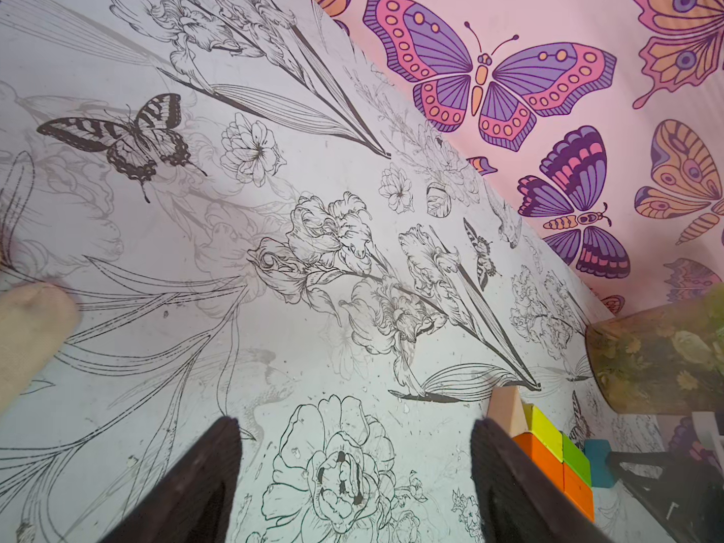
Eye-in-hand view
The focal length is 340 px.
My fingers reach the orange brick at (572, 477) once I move 9.0 inches right, 11.1 inches down and 6.2 inches forward.
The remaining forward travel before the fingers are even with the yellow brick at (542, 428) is 6.9 inches.
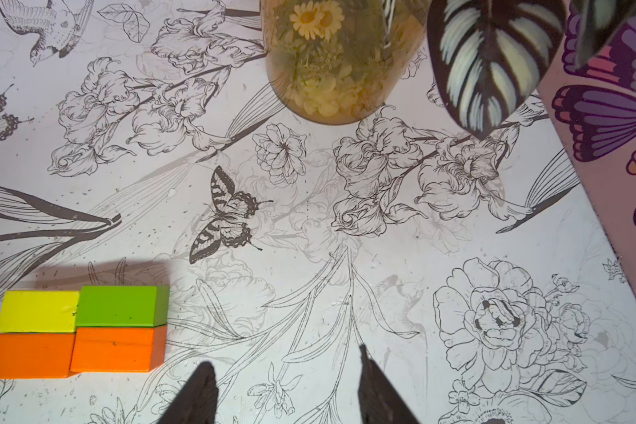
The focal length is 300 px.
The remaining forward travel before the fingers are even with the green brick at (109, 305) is 4.6 inches.
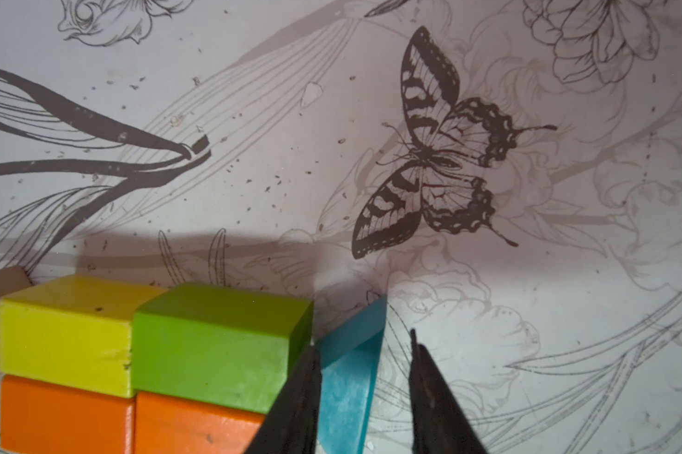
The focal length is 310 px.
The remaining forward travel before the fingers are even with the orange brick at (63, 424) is 0.3 inches.
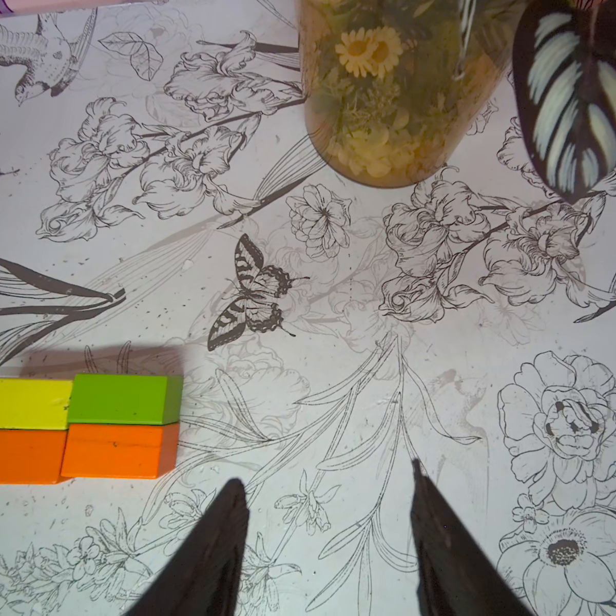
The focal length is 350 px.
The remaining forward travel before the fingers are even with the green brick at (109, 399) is 4.4 inches.
